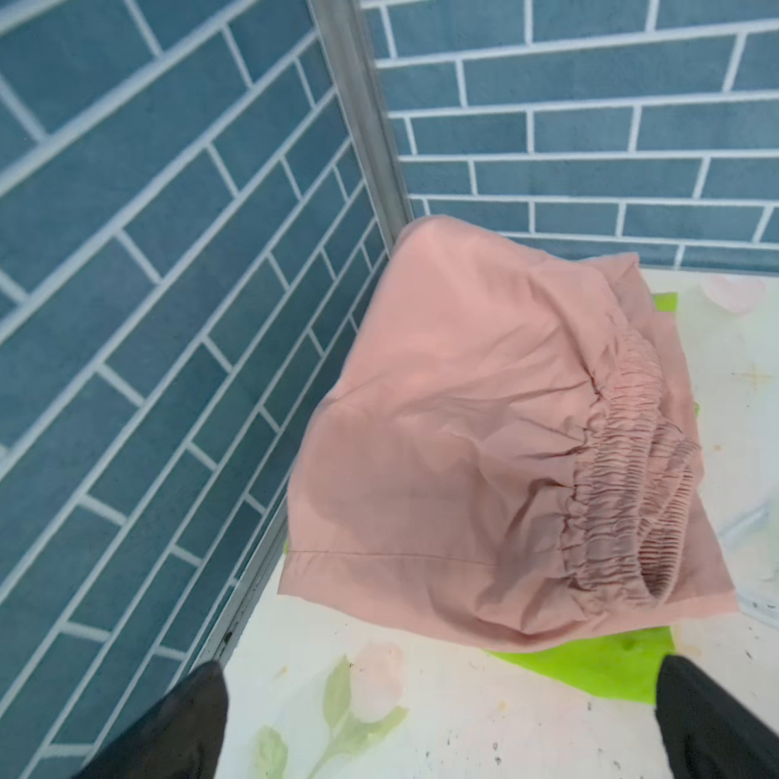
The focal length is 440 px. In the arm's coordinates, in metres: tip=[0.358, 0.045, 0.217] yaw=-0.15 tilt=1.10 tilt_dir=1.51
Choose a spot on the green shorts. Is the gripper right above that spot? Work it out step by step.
Green shorts: pixel (594, 664)
Spot straight below the gripper: (493, 727)
Offset right in the image ≈ 0.064 m
Offset up in the image ≈ 0.029 m
Image right, in the arm's axes = (cos(yaw), sin(yaw)) = (cos(-0.15), sin(-0.15)) = (0.989, -0.149)
Image up, in the arm's axes = (-sin(yaw), cos(yaw)) = (0.149, 0.989)
Move = offset right × image right + offset up × image up = 0.064 × (0.989, -0.149) + 0.029 × (0.149, 0.989) = (0.068, 0.019) m
Target = tip + move = (0.358, 0.045) + (0.068, 0.019) = (0.426, 0.064) m
Distance to move = √(0.068² + 0.019²) = 0.071 m
Lined up (within 0.02 m)? 0.071 ≥ 0.02, so no
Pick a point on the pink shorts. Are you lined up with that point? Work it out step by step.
Pink shorts: pixel (459, 439)
Spot straight below the gripper: (493, 727)
Offset right in the image ≈ -0.008 m
Offset up in the image ≈ 0.155 m
Image right, in the arm's axes = (cos(yaw), sin(yaw)) = (cos(-0.15), sin(-0.15)) = (0.989, -0.149)
Image up, in the arm's axes = (-sin(yaw), cos(yaw)) = (0.149, 0.989)
Move = offset right × image right + offset up × image up = -0.008 × (0.989, -0.149) + 0.155 × (0.149, 0.989) = (0.015, 0.154) m
Target = tip + move = (0.358, 0.045) + (0.015, 0.154) = (0.373, 0.199) m
Distance to move = √(0.015² + 0.154²) = 0.155 m
Lined up (within 0.02 m)? 0.155 ≥ 0.02, so no
